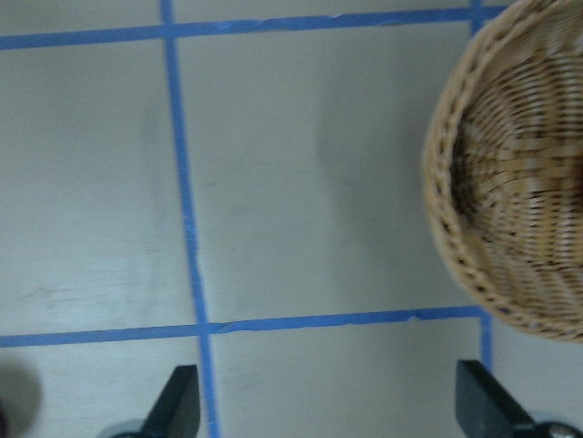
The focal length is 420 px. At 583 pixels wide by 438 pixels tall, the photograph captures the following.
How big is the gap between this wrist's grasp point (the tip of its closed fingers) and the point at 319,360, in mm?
203

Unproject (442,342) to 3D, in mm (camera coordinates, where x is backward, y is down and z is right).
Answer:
(-353, 103, 124)

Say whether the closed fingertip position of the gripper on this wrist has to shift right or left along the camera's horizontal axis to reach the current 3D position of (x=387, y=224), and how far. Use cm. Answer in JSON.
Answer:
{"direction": "right", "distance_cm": 6.3}

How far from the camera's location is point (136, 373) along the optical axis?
35.4 cm

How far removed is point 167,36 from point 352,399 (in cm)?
32.6

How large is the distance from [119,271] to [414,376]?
25.8 cm

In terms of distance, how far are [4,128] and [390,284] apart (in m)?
0.328

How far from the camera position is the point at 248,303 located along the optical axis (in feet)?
1.138

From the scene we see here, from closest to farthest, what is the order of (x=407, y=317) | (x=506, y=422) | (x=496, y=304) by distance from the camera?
(x=506, y=422) < (x=496, y=304) < (x=407, y=317)

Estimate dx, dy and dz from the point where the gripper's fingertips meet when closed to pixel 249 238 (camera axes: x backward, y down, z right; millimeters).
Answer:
(-179, -42, -47)

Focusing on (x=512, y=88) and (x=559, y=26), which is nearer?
(x=559, y=26)

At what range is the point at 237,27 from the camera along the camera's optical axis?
0.318 meters

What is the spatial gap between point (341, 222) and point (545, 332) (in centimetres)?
16.0

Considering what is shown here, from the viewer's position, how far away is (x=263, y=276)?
34.4cm

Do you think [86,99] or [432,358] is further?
[432,358]

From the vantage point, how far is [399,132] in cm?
32.9

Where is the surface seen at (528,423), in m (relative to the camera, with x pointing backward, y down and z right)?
(-0.110, 0.053, 0.062)

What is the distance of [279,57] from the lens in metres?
0.321

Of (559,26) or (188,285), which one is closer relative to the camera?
(559,26)

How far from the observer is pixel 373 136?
0.329 meters

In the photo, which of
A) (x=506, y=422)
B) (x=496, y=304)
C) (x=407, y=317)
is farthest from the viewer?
(x=407, y=317)

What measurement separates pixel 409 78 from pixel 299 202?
12.6cm

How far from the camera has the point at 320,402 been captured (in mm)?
359

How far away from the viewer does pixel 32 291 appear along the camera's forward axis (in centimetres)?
34.4

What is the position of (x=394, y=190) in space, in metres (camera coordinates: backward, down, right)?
(-0.335, -0.023, 0.080)

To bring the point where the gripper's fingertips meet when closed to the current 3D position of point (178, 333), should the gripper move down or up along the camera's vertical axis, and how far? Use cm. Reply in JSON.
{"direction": "down", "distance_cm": 3.7}

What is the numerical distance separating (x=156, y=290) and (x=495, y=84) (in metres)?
0.307
